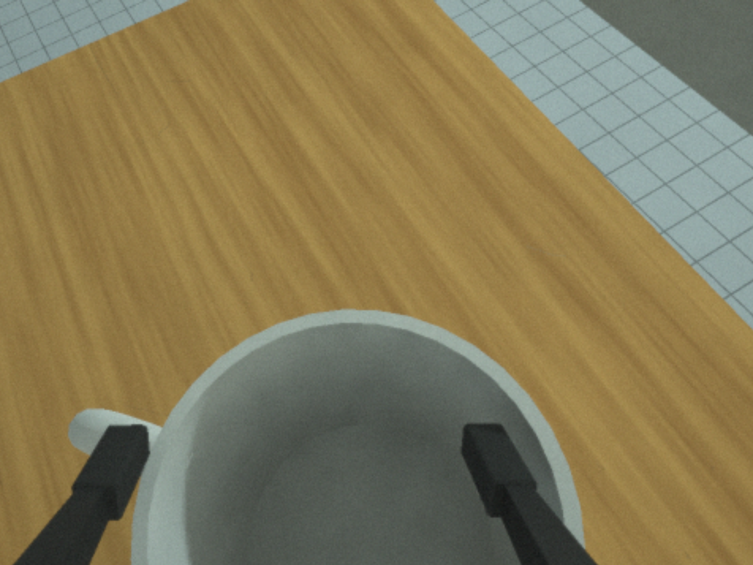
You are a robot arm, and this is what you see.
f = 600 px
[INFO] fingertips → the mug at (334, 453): 3.2 in
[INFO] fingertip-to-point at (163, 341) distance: 4.8 in
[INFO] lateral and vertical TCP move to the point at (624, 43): right by 5.5 in, then up by 3.4 in
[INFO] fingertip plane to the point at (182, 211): 5.8 in
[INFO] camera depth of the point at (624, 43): 10.5 in
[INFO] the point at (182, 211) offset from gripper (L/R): left by 2.0 in
